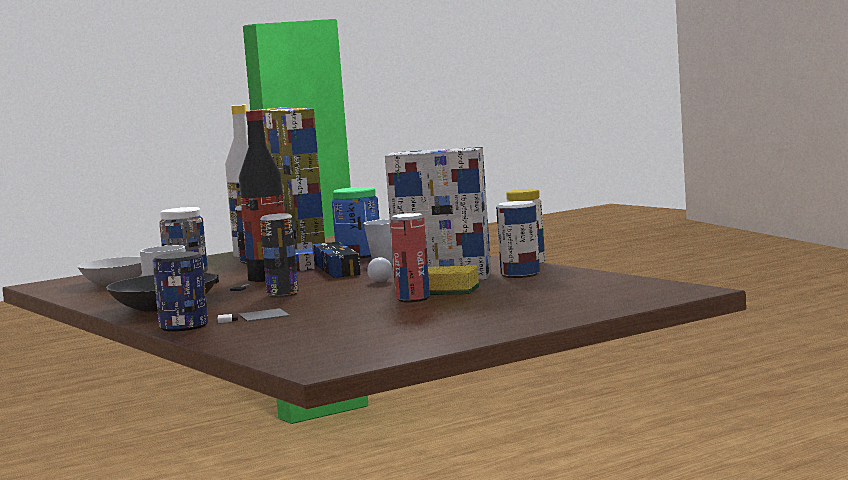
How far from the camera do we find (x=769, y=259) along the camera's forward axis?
642.4 cm

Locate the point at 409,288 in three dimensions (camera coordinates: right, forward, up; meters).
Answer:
(-0.023, 2.259, -0.075)

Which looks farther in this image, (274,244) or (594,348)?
(594,348)

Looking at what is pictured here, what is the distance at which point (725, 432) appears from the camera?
149.40 inches

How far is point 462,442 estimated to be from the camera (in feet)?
12.751

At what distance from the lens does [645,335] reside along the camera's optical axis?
5.049 m

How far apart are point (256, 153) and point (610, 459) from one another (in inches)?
58.55

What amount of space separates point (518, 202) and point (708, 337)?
2.666 metres

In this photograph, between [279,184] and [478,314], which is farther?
[279,184]

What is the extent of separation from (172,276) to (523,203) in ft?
1.992

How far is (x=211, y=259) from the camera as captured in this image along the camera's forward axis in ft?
9.554

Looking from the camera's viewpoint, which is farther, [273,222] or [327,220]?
[327,220]

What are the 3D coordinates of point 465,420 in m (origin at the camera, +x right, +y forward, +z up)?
(0.117, 4.107, -0.509)

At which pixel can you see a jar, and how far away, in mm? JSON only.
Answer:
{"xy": [354, 217], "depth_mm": 2754}

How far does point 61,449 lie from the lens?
13.524ft

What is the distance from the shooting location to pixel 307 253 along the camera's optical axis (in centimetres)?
267.5

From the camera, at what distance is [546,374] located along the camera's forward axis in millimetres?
4585

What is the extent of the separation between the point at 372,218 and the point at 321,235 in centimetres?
16.4
